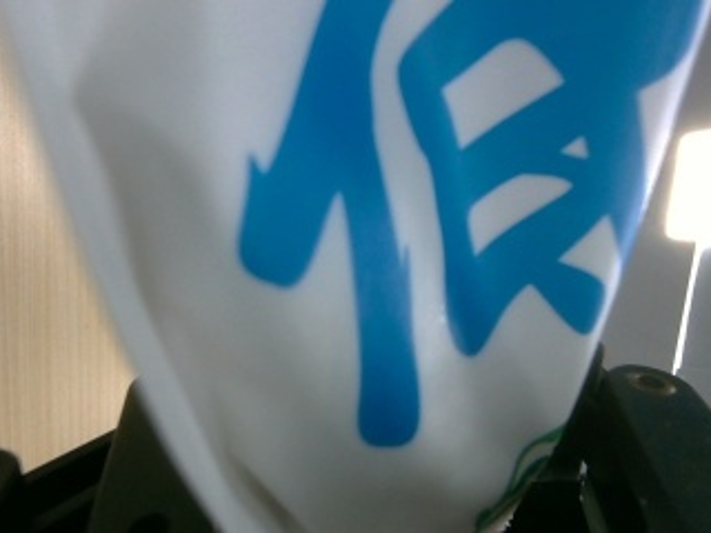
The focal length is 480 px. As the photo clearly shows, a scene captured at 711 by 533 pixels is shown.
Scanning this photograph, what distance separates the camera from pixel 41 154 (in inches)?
7.32

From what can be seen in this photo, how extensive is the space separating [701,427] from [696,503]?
0.047 feet

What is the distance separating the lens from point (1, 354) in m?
0.173

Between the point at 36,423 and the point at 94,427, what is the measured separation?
50mm

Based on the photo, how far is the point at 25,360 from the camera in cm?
18.6

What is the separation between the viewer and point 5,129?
0.543ft

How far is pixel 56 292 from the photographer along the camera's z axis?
20.3cm

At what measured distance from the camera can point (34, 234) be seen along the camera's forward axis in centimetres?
18.6

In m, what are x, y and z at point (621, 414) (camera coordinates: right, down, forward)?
(0.034, 0.019, 0.063)

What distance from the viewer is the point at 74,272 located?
21.5 cm

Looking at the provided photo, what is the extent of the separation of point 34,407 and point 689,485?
0.224 meters

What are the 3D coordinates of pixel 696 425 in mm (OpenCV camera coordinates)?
(42, 20, 61)

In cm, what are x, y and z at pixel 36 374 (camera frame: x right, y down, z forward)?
(-13.2, 4.5, 19.4)

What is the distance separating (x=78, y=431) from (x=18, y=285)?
8.8 cm

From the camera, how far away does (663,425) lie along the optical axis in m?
0.061

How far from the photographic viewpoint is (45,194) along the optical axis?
0.190 m
